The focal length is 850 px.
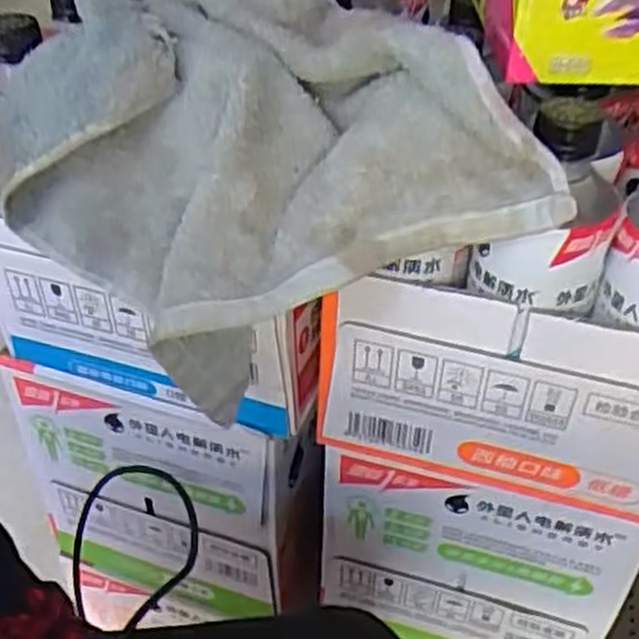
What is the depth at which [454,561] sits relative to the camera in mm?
567

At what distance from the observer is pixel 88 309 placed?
20.65 inches

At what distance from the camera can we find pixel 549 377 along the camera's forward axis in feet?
1.448

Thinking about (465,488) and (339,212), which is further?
(465,488)

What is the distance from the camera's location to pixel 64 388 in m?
0.577

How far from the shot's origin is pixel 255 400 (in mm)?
517

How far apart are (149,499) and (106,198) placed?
0.245 m

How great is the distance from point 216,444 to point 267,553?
11.5cm

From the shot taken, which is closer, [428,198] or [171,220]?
[428,198]

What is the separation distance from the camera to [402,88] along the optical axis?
1.323 feet

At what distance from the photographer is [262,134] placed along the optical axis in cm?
42.2

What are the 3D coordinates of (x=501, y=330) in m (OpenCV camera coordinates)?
(0.093, 0.006, 0.436)

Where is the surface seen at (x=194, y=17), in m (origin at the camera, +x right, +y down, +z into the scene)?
(-0.065, -0.154, 0.463)

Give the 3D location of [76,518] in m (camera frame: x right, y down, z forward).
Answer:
(-0.197, 0.161, 0.673)

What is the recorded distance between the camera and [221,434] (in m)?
0.545

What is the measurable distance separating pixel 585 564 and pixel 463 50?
0.325m

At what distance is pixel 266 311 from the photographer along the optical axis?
1.390ft

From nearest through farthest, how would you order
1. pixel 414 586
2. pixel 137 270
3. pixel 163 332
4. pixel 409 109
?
pixel 409 109, pixel 163 332, pixel 137 270, pixel 414 586

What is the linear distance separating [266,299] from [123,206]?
4.26 inches

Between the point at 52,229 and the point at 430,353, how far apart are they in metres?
0.217

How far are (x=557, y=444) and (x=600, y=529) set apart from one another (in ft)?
0.258

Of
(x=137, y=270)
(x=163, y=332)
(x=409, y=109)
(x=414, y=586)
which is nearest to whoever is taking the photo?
(x=409, y=109)
